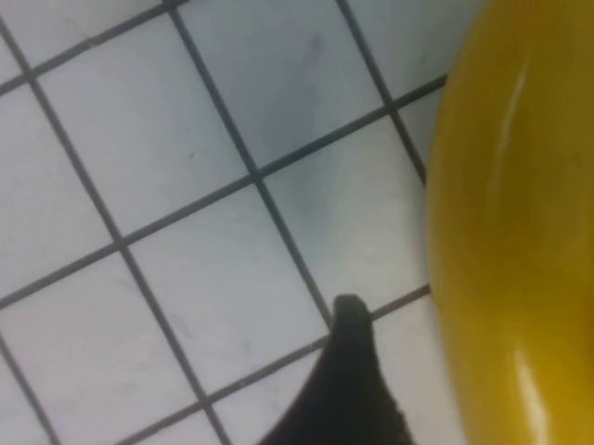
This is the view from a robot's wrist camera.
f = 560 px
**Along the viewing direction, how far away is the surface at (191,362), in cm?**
15.7 centimeters, roughly.

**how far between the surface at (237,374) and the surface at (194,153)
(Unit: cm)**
~6.2 centimeters

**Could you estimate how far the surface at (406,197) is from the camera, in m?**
0.156 meters, roughly.

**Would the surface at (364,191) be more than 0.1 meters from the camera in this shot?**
yes

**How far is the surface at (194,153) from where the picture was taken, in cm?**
About 15.3 centimeters from the camera.

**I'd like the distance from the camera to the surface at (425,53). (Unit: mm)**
It's about 154 millimeters away.

